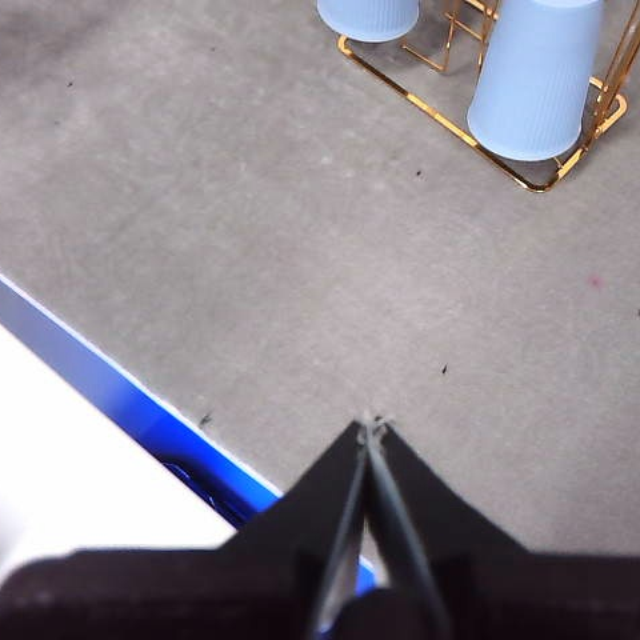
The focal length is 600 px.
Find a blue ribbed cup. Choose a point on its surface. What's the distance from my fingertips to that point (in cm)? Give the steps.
Where the fingertips would meet: pixel (374, 434), depth ≈ 13.4 cm
Blue ribbed cup: pixel (526, 114), depth ≈ 40.4 cm
Ahead = object depth - fingertip depth = 40.4 - 13.4 = 27.0 cm
Right of the fingertips ≈ 10.1 cm
Down from the fingertips ≈ -16.3 cm
Straight-line distance = √(ahead² + right² + down²) = √(27.0² + 10.1² + (-16.3)²) = 33.1 cm
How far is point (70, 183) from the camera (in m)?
0.46
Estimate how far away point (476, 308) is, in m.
0.43
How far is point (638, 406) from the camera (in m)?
0.41
